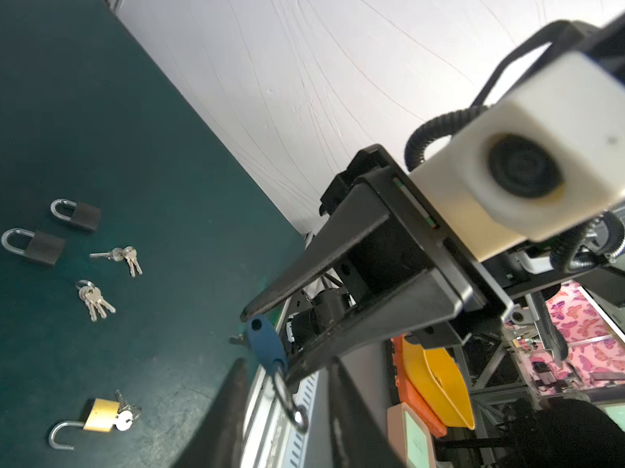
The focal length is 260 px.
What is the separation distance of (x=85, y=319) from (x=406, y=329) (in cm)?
34.1

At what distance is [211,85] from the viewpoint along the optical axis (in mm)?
625

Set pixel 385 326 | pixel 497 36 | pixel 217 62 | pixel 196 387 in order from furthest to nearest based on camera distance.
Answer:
pixel 217 62, pixel 497 36, pixel 196 387, pixel 385 326

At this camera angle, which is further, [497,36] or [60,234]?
[497,36]

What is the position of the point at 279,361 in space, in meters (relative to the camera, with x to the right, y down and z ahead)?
(-0.014, 0.048, 0.107)

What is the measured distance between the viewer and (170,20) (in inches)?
22.32

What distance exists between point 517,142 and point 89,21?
2.373ft

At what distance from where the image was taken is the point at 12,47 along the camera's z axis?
32.8 centimetres

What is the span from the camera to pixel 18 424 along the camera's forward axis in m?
0.211

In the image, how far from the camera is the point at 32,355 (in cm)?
23.3

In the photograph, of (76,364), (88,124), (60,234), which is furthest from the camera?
(88,124)

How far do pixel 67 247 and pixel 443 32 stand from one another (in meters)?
0.687

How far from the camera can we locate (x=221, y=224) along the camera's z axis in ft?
1.656

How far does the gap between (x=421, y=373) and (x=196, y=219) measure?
2.049 ft

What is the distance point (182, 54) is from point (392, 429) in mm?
961

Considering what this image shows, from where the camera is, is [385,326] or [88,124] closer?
[385,326]

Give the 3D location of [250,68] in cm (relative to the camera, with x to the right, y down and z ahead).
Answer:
(-14.5, -36.1, 59.0)

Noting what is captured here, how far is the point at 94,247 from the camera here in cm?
31.3

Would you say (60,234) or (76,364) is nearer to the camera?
(76,364)

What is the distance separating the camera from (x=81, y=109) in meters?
0.374

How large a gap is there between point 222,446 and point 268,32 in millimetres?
673

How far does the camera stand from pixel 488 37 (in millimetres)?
501

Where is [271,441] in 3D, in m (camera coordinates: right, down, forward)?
(-0.064, 0.290, 0.399)
